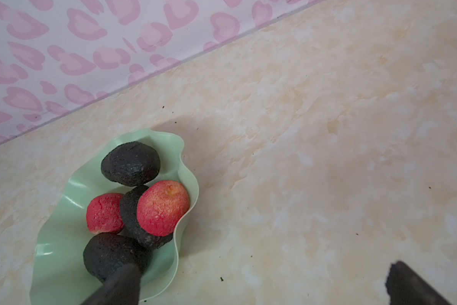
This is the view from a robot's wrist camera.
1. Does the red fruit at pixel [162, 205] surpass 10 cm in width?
No.
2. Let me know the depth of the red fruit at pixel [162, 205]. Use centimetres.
It's 27.5 cm away.
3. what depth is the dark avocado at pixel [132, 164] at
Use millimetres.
The depth is 307 mm.
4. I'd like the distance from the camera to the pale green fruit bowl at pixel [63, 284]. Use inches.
11.8 in, roughly.
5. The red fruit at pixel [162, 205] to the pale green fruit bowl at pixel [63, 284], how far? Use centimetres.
My estimate is 15.7 cm.
